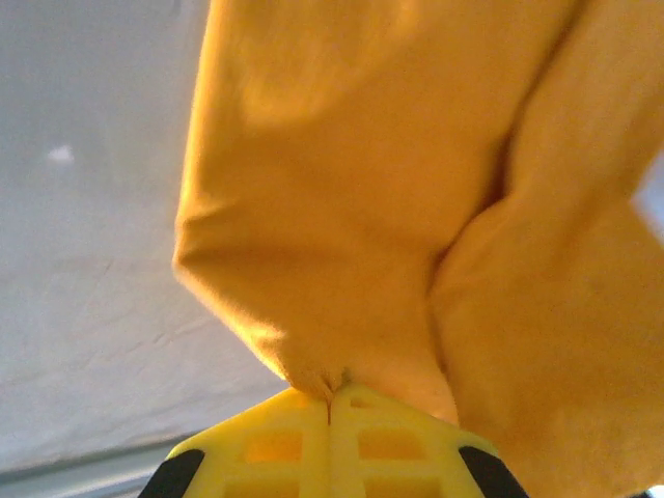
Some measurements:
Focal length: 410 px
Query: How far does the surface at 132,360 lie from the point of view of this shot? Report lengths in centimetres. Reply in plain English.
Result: The camera is separated from the surface at 132,360 by 13.8 centimetres.
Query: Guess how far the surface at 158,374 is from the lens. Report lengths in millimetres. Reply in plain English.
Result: In this image, the depth of the surface at 158,374 is roughly 149 millimetres.
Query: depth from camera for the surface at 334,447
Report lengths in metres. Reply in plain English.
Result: The z-distance from the camera to the surface at 334,447 is 0.063 metres.
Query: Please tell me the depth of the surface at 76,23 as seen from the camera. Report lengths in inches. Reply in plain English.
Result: In camera coordinates, the surface at 76,23 has a depth of 3.0 inches.
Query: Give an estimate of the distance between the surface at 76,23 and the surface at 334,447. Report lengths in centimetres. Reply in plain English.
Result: From the surface at 76,23 to the surface at 334,447 it is 8.9 centimetres.
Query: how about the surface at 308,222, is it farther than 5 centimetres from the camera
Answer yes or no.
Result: Yes
